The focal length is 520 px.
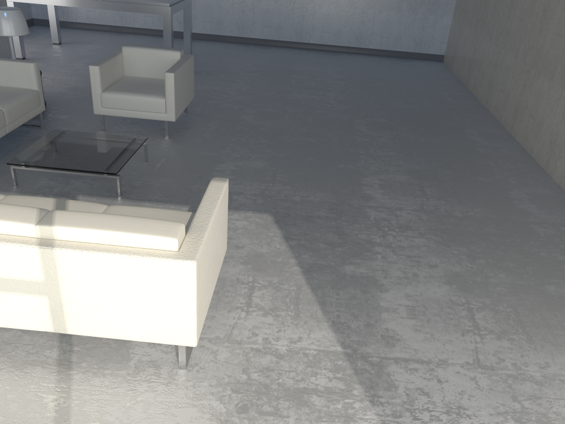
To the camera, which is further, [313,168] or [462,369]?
[313,168]

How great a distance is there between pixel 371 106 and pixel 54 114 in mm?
3458

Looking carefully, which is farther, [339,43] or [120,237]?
[339,43]

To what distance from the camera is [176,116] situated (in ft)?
15.6

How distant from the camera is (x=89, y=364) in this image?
230 centimetres

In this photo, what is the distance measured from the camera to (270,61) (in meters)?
7.90

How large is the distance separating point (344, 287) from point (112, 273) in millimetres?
1358

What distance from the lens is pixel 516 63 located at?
5672 mm

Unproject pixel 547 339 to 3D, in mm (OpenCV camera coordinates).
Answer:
(1360, 656, 2671)

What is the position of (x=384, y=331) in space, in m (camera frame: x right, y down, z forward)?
(0.52, 0.61, 2.63)

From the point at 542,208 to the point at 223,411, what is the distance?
308 centimetres

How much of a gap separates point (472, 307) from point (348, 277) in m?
0.70

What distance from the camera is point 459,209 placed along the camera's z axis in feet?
12.9

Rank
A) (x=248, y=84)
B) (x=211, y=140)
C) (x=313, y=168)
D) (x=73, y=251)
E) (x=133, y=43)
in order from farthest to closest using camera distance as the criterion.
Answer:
(x=133, y=43), (x=248, y=84), (x=211, y=140), (x=313, y=168), (x=73, y=251)

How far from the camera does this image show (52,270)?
82.1 inches

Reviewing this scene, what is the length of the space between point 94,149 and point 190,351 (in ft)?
7.04

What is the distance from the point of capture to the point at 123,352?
2380 millimetres

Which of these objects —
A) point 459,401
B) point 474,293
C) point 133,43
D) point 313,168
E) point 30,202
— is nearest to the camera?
point 459,401

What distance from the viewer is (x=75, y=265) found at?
2064 millimetres

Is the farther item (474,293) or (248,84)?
(248,84)

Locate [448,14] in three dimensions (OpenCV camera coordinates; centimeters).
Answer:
(270, -321, 849)

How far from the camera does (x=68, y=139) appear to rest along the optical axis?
13.4 ft

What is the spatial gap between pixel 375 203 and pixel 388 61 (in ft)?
17.4
